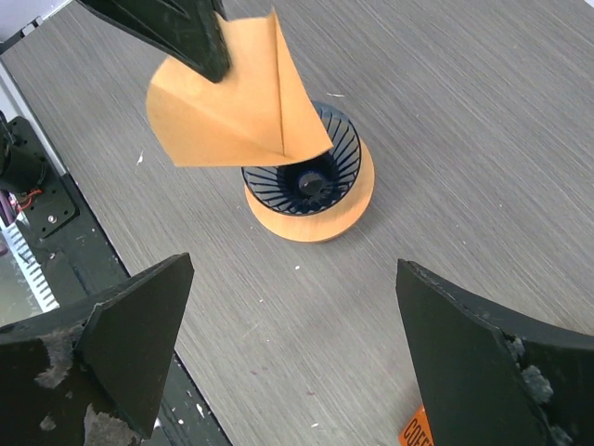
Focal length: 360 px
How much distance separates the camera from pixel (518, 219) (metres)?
0.433 metres.
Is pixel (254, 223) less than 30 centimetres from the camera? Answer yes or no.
No.
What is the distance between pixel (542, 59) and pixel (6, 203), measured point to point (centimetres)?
78.3 centimetres.
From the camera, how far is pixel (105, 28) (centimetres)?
57.5 centimetres.
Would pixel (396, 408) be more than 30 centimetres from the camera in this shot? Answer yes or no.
Yes.
